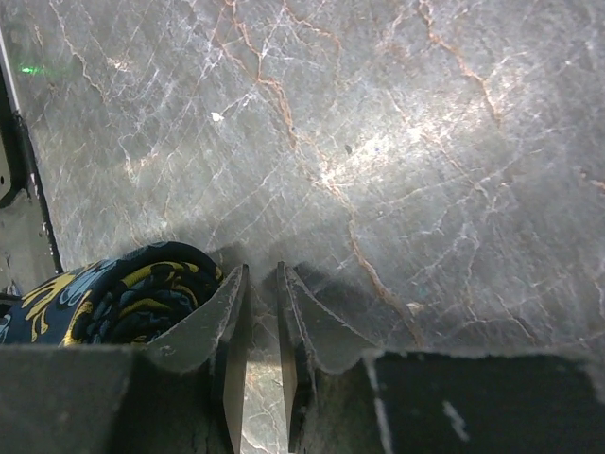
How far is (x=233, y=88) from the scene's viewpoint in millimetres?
160

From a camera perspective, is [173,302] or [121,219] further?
[121,219]

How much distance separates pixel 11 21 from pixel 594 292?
0.349m

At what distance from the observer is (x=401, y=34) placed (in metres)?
0.124

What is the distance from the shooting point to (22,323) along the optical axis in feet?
0.463

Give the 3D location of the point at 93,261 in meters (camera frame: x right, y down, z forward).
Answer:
(-0.122, 0.020, 0.228)

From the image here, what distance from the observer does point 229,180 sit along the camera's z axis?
0.166m

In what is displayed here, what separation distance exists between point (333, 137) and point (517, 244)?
0.064 metres

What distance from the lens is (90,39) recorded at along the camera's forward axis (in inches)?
8.34

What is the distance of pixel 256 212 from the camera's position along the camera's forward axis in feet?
0.522

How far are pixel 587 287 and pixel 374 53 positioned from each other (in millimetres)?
86

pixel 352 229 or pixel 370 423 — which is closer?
pixel 370 423

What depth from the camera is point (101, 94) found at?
0.689 ft

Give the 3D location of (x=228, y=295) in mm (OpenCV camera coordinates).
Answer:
(-20, 19, 111)

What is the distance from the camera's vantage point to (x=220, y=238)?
171 millimetres

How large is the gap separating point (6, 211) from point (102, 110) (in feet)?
0.470

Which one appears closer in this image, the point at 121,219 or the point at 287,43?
the point at 287,43
